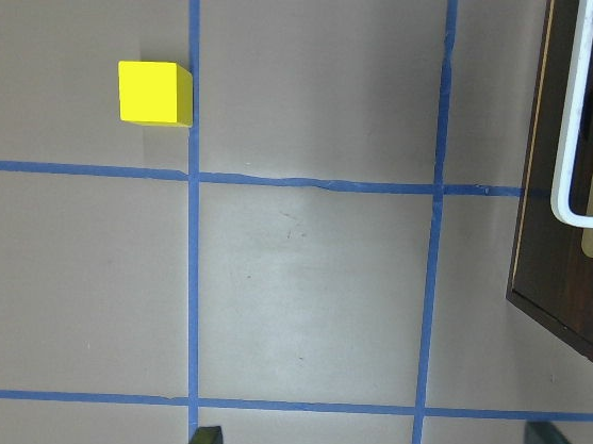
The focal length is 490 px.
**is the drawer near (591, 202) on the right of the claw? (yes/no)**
Yes.

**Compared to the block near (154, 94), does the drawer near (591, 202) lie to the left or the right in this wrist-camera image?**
right

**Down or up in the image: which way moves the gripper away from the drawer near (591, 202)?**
down

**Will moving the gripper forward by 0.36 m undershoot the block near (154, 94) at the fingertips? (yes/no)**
No.

